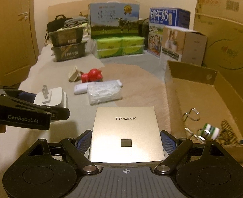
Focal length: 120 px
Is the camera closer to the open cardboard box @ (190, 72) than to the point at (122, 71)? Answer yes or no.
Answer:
yes
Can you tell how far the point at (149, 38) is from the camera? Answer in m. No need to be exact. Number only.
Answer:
0.65
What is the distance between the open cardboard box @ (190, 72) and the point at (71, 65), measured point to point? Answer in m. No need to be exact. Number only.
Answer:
0.50
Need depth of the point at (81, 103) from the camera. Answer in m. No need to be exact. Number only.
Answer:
0.31
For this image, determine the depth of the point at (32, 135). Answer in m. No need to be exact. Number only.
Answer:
0.22
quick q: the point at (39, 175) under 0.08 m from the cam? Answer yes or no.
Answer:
yes
